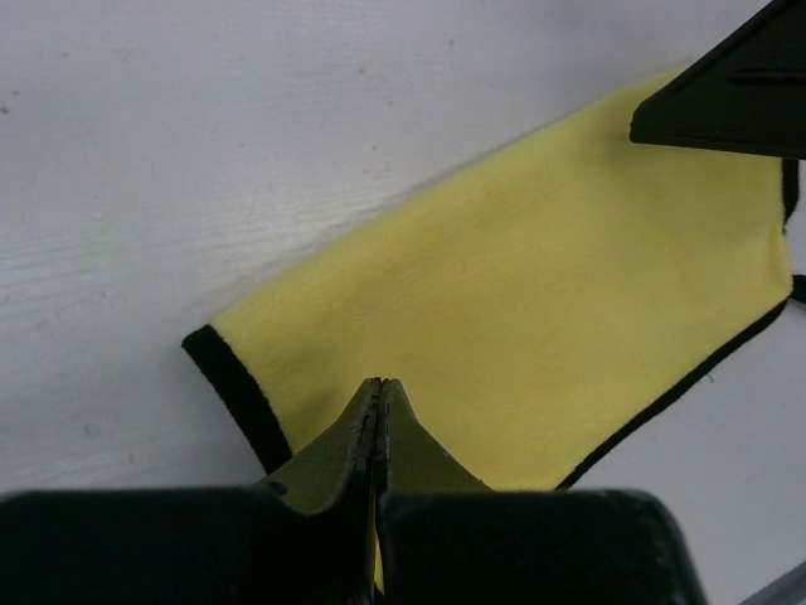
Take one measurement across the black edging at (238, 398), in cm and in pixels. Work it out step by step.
Real size ≈ 1.2 cm
Opposite edges: (226, 406), (257, 386)
Apparent size = sqrt((257 - 226)^2 + (406 - 386)^2) = 37 px
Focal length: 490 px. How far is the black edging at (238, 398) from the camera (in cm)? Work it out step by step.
Depth = focal length * real size / apparent size = 490 * 1.2 / 37 = 15.9 cm
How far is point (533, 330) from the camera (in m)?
0.213
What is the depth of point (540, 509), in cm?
3.3
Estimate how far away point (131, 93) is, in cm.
16.2
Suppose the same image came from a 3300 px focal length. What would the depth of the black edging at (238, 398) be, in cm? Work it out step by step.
Depth = focal length * real size / apparent size = 3300 * 1.2 / 37 = 107.0 cm
